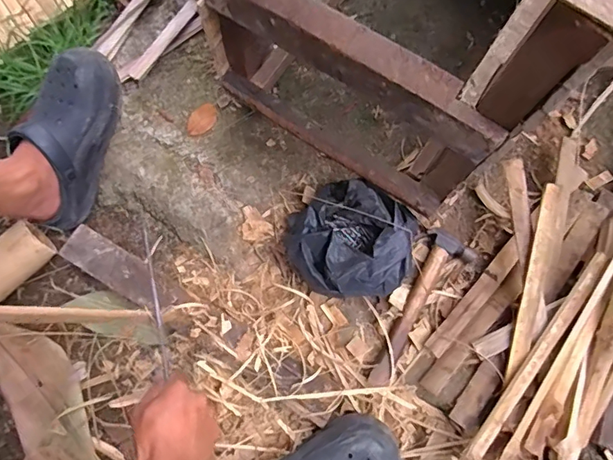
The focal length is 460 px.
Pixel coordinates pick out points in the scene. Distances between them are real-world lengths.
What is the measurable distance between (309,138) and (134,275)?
327 millimetres

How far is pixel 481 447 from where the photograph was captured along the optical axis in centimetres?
60.9

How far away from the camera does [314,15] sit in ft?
1.545

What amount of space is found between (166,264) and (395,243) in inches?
14.18

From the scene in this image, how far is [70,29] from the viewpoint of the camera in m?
0.791

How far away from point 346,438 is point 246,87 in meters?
0.501

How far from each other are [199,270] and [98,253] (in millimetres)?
151

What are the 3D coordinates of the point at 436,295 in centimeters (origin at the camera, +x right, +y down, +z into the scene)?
(19.3, 9.7, 68.7)

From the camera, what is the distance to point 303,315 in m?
0.669

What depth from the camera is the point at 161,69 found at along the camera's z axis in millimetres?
764

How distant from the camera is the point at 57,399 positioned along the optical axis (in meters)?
0.684

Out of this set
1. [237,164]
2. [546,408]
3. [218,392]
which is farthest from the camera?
[237,164]

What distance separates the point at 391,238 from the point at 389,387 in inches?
8.13

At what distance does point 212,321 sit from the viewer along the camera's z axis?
2.189 feet

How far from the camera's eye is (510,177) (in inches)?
25.31

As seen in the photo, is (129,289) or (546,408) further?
(129,289)

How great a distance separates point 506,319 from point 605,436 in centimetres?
19.4

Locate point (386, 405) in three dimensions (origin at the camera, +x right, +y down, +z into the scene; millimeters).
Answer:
(113, 250, 660)

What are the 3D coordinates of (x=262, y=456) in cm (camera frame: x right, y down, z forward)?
(-6.2, 32.2, 65.8)

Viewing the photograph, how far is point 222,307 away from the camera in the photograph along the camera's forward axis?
2.312 ft

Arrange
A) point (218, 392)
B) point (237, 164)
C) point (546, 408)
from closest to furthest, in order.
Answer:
point (546, 408) < point (218, 392) < point (237, 164)

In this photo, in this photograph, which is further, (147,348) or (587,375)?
(147,348)

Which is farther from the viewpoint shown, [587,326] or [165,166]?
[165,166]
